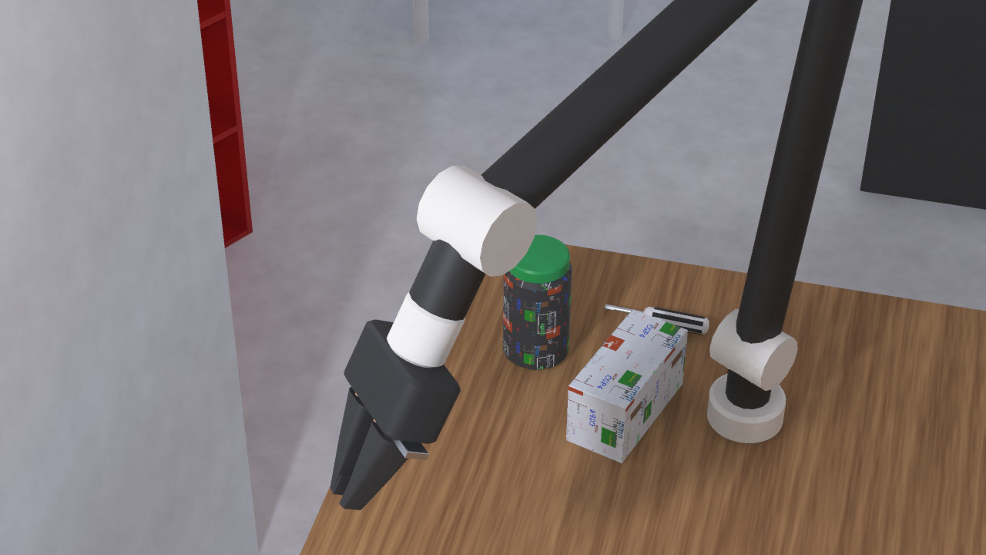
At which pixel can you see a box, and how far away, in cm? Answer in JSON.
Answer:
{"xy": [625, 385], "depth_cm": 177.4}

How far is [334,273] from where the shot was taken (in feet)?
9.965

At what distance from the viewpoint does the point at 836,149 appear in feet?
10.881

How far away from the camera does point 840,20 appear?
157.4 centimetres

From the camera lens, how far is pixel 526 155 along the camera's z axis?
130.3 cm

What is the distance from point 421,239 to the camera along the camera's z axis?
310.9 centimetres

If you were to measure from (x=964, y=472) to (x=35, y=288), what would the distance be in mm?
907

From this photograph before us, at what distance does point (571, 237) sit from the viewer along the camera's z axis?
311.6 cm

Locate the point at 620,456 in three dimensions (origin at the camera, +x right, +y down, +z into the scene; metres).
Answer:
(0.124, 0.175, 1.792)

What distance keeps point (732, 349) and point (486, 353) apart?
0.283m

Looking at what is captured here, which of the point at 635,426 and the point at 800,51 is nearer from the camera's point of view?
the point at 800,51

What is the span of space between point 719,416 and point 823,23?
1.406 feet

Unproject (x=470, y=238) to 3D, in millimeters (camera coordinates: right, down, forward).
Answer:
(-16, -27, 1265)

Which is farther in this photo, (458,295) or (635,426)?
(635,426)

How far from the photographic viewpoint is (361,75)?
3.496 m

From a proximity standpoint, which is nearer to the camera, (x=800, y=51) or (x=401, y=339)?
(x=401, y=339)

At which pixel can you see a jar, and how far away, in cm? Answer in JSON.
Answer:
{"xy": [538, 306], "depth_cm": 184.0}

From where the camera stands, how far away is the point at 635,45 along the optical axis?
53.81 inches

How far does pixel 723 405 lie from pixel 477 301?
0.317 meters
